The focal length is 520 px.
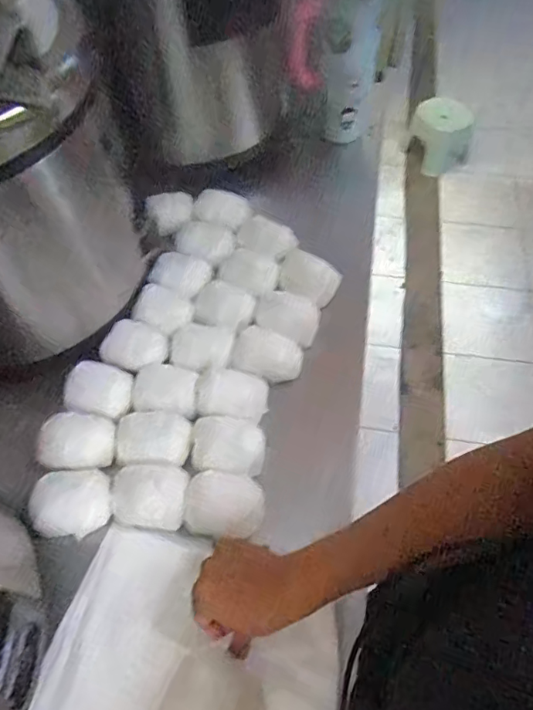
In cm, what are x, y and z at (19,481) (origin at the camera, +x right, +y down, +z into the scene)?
(-29.6, 15.3, 62.0)

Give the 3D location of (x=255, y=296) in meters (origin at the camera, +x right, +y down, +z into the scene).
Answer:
(-0.016, -0.083, 0.737)

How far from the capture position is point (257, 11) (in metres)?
0.786

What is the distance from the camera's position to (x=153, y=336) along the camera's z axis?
0.709 meters

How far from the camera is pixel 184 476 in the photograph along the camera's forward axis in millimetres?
608

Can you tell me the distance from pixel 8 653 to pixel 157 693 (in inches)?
6.47

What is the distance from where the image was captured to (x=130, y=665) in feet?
1.750

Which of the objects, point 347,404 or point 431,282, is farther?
point 431,282

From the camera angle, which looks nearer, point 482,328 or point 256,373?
point 256,373

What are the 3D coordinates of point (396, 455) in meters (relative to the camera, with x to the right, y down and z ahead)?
(0.357, 0.277, 1.419)

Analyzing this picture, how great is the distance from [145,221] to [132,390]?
0.241 m

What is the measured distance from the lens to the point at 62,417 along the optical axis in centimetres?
66.5

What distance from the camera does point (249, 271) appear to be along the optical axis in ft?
2.495

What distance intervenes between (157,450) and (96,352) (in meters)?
0.168

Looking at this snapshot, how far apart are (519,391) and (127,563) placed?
4.570ft

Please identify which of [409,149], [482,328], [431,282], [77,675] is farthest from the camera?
[409,149]

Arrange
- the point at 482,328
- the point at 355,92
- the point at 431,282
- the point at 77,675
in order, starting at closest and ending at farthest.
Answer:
the point at 77,675, the point at 355,92, the point at 482,328, the point at 431,282

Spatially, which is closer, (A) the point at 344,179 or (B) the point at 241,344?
(B) the point at 241,344

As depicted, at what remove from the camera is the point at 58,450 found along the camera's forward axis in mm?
641

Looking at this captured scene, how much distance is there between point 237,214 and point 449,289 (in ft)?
3.543

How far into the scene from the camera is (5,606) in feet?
1.443

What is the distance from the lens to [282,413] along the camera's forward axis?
67.3 cm

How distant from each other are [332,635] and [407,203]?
74.67 inches
